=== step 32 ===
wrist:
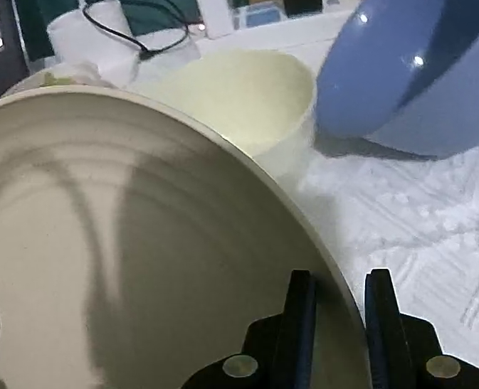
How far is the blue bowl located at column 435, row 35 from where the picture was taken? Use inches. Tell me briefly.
11.3 in or so.
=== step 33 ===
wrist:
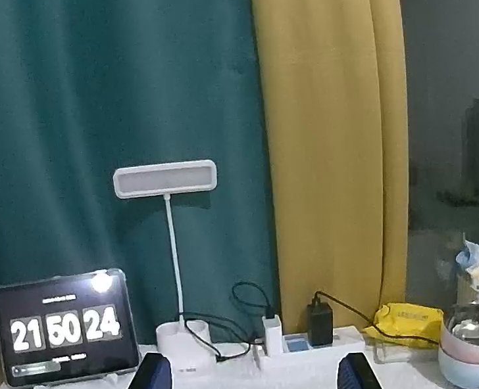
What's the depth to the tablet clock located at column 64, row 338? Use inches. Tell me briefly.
Around 24.2 in.
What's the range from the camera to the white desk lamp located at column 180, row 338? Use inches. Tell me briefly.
That's 25.3 in.
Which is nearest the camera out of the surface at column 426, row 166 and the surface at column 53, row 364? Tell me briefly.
The surface at column 53, row 364 is closer.
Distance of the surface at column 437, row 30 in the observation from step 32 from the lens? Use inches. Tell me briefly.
Roughly 11.2 in.
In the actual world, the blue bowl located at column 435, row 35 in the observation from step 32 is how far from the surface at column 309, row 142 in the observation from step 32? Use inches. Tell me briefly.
I'd say 5.9 in.
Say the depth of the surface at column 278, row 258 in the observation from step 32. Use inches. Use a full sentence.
The camera is 5.0 in from the surface at column 278, row 258 in the observation from step 32.
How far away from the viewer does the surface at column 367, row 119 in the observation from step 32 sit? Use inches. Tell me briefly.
The depth is 10.9 in.
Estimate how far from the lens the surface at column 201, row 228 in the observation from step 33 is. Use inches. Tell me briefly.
Its depth is about 26.7 in.
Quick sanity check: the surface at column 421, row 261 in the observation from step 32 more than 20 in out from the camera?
No
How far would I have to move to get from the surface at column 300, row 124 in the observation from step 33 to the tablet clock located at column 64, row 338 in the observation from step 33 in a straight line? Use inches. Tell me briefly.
My estimate is 20.7 in.
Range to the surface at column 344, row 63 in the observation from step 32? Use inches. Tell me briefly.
Looks like 11.7 in.
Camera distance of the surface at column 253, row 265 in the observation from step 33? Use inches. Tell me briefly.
It's roughly 28.3 in from the lens.
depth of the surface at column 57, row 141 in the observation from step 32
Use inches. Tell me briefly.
Its depth is about 5.5 in.
